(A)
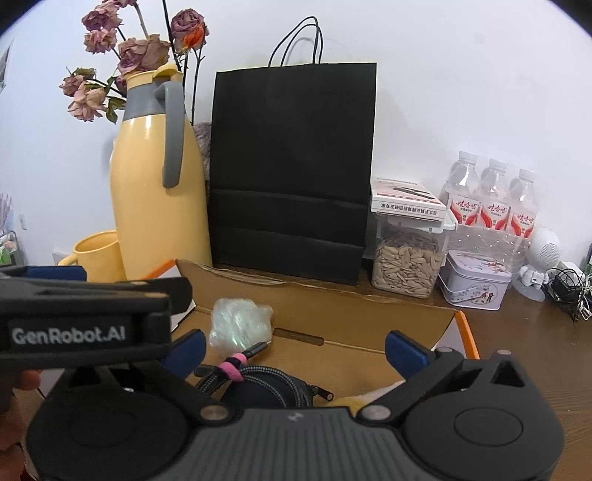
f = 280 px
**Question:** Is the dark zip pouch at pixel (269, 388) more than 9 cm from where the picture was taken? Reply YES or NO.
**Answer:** YES

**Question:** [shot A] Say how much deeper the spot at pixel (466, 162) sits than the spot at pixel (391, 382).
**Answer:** The extra depth of the spot at pixel (466, 162) over the spot at pixel (391, 382) is 12.3 cm.

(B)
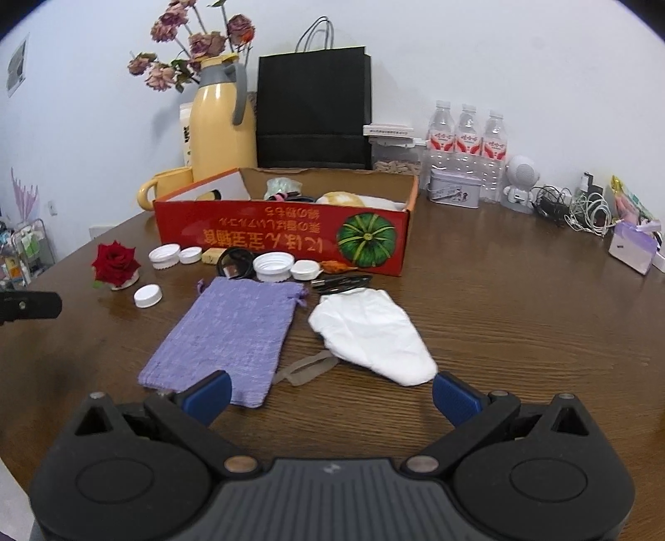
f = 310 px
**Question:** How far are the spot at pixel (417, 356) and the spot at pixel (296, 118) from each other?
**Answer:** distance from the spot at pixel (417, 356) to the spot at pixel (296, 118) is roughly 59.6 cm

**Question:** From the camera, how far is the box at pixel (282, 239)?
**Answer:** Judging by eye, the box at pixel (282, 239) is 32.6 cm from the camera.

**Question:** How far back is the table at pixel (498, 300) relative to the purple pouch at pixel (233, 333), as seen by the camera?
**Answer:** Subtracting the depth of the purple pouch at pixel (233, 333) from that of the table at pixel (498, 300) gives 5.2 cm.

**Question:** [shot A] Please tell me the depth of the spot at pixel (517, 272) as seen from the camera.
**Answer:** The z-distance from the camera to the spot at pixel (517, 272) is 40.9 cm.

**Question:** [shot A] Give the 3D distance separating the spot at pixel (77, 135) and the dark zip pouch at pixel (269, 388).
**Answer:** The distance of the spot at pixel (77, 135) from the dark zip pouch at pixel (269, 388) is about 91.0 cm.

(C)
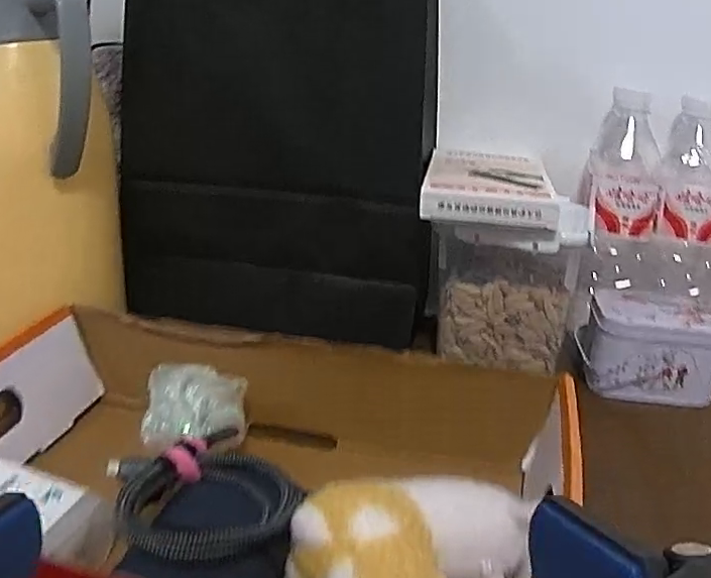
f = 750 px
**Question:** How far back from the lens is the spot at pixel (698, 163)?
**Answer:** Seen from the camera, the spot at pixel (698, 163) lies at a depth of 58.9 cm.

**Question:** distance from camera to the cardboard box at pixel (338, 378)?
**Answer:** The cardboard box at pixel (338, 378) is at a depth of 45.1 cm.

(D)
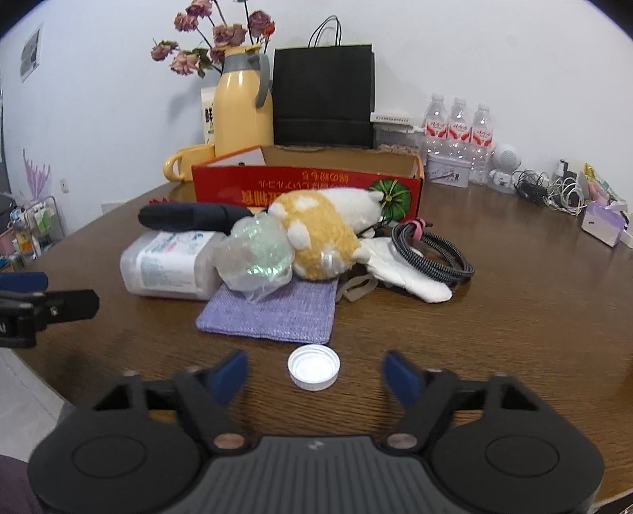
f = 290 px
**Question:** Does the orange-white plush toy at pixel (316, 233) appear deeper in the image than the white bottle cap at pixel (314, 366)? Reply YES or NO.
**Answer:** YES

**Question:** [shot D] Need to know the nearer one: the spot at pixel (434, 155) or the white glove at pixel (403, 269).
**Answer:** Comparing the spot at pixel (434, 155) with the white glove at pixel (403, 269), the nearer to the camera is the white glove at pixel (403, 269).

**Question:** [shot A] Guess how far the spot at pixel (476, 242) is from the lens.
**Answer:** The camera sees the spot at pixel (476, 242) at a depth of 39.6 cm.

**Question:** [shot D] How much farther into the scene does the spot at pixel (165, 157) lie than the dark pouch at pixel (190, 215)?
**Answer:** The additional distance from the camera to the spot at pixel (165, 157), beyond the dark pouch at pixel (190, 215), is 67.1 cm.

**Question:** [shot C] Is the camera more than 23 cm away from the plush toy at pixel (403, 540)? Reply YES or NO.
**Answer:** YES

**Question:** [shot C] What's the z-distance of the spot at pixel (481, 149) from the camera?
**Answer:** The estimated depth of the spot at pixel (481, 149) from the camera is 65.3 cm.

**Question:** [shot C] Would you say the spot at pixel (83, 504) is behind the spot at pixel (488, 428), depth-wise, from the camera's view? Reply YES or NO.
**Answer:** NO

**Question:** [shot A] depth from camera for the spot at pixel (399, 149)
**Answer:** The spot at pixel (399, 149) has a depth from the camera of 42.2 cm.

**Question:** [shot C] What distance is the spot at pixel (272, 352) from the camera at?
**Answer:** The distance between the camera and the spot at pixel (272, 352) comes out to 45.6 cm.

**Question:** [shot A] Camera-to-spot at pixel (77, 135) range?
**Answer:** Measured from the camera, the spot at pixel (77, 135) is 57.4 cm away.

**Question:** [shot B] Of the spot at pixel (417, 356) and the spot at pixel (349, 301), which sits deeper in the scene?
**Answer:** Looking at the spot at pixel (417, 356) and the spot at pixel (349, 301), the one further back is the spot at pixel (349, 301).

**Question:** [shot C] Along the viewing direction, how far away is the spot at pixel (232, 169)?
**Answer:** The depth at the spot at pixel (232, 169) is 58.8 cm.

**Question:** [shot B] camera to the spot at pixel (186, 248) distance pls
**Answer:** The estimated depth of the spot at pixel (186, 248) from the camera is 35.7 cm.

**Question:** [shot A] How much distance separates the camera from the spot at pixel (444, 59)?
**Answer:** The estimated depth of the spot at pixel (444, 59) from the camera is 32.1 cm.

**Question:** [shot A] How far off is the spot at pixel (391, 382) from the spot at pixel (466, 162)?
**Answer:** Taking depth into account, the spot at pixel (466, 162) and the spot at pixel (391, 382) are 36.5 cm apart.

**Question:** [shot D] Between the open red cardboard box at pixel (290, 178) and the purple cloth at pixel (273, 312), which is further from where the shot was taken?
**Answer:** Between the open red cardboard box at pixel (290, 178) and the purple cloth at pixel (273, 312), the one that lies farther from the camera is the open red cardboard box.

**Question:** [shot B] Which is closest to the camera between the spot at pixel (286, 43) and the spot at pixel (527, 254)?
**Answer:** The spot at pixel (286, 43) and the spot at pixel (527, 254) differ in depth, and the closer of them is the spot at pixel (527, 254).

